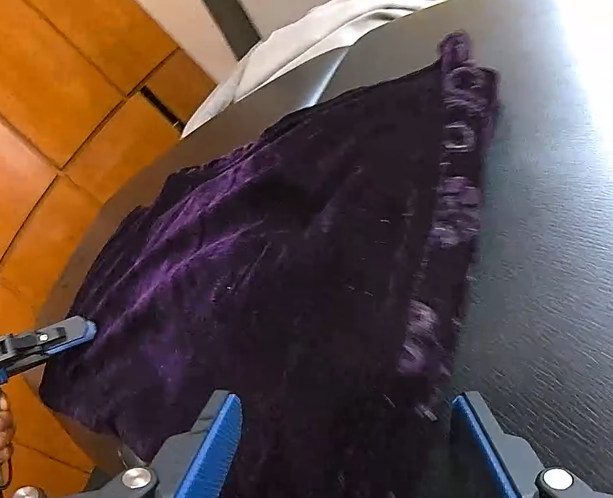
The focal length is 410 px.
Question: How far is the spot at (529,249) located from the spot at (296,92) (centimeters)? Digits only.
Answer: 40.8

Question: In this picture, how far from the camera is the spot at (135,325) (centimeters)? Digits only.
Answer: 28.6

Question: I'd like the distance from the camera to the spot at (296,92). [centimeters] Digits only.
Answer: 49.2

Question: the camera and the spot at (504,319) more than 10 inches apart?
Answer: No

